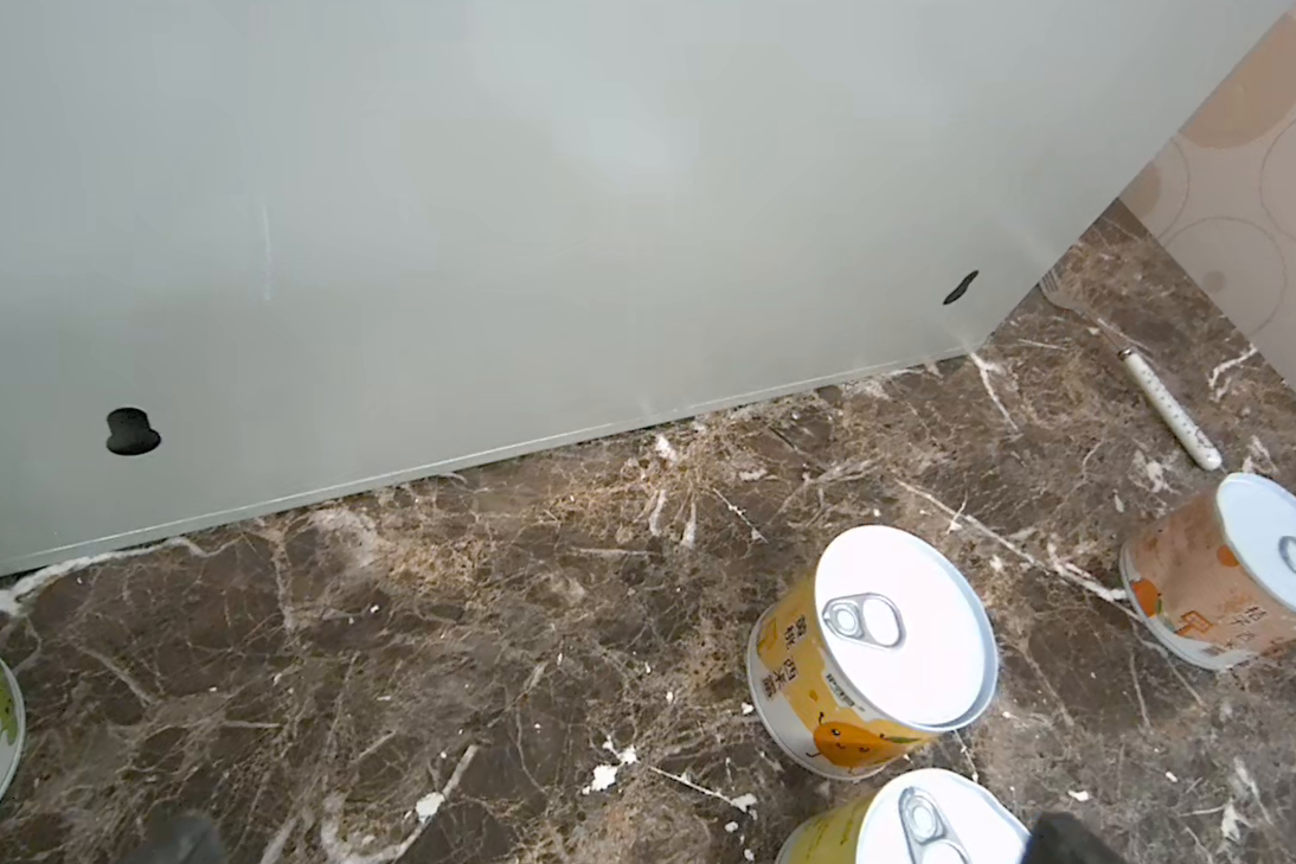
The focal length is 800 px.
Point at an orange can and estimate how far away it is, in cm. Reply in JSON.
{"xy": [1238, 577], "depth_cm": 37.6}
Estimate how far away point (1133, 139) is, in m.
0.370
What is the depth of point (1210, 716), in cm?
39.6
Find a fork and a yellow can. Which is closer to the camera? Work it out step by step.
Fork: pixel (1136, 360), depth ≈ 53.1 cm
Yellow can: pixel (876, 646), depth ≈ 28.9 cm
Comparison: 28.9 < 53.1
Closer: yellow can
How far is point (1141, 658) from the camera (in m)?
0.404
